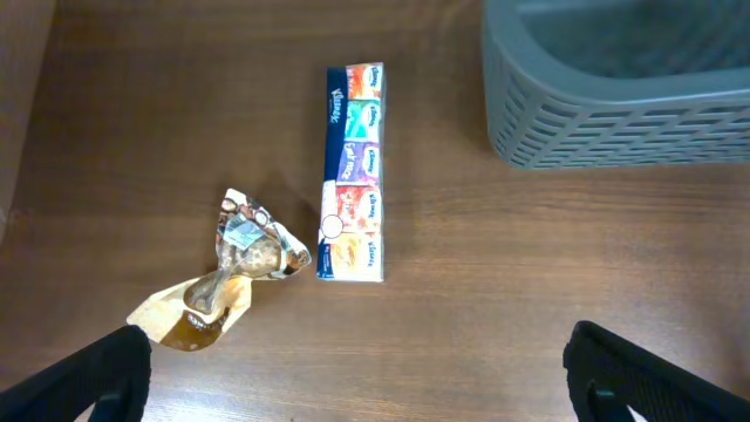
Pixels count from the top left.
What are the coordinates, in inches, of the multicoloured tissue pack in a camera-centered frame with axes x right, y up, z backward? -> -1.2, -1.0, -17.2
